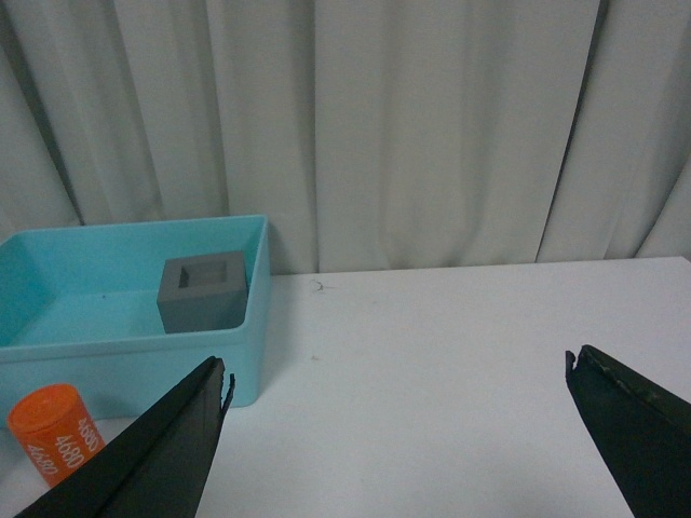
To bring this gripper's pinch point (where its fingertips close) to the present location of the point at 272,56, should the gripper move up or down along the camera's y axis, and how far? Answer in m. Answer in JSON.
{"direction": "up", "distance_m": 0.246}

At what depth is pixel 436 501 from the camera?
0.34 metres

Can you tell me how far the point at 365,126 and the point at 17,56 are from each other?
391mm

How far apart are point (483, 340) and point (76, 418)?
402 millimetres

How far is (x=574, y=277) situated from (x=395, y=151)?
0.31 meters

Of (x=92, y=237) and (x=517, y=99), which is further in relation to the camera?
(x=92, y=237)

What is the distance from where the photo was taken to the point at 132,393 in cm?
38.7

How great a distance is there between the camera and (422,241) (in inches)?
23.92

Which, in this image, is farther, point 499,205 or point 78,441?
point 499,205

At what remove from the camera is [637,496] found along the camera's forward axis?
0.08m

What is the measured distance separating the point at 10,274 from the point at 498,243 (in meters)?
0.62

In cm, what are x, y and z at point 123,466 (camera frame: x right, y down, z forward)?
(-3.5, 3.2, 6.6)

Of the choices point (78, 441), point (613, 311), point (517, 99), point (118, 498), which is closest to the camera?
point (118, 498)

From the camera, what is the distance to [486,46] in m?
0.47

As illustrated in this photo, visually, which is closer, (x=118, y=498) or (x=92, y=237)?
(x=118, y=498)

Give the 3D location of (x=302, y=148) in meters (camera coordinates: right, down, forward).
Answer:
(-0.053, -0.140, 0.520)

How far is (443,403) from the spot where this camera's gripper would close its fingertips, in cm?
35.0

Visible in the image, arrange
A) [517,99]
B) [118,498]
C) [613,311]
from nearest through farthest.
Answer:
1. [118,498]
2. [517,99]
3. [613,311]

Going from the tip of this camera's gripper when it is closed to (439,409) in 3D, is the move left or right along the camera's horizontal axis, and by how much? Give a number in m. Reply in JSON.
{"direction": "right", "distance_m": 0.082}

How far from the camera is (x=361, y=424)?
399mm

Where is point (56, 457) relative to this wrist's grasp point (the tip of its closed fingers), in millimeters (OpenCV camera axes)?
(-226, 122, 219)

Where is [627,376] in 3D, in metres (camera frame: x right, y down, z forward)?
(0.056, 0.022, 0.085)

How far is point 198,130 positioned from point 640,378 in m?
0.51

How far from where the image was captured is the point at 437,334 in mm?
506

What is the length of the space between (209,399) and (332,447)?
0.32 meters

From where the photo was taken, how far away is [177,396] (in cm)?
8.3

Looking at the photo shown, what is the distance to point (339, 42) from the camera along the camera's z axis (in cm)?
44.0
